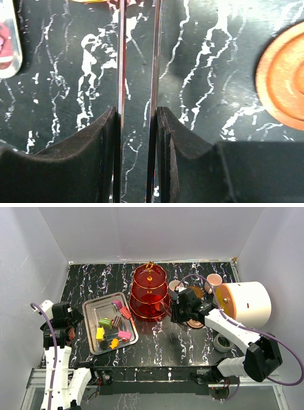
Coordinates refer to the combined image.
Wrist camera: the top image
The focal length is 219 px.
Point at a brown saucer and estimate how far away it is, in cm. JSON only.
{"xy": [298, 75], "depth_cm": 20.7}
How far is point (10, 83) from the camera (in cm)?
30.8
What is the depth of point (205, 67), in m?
0.233
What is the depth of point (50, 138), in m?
0.318
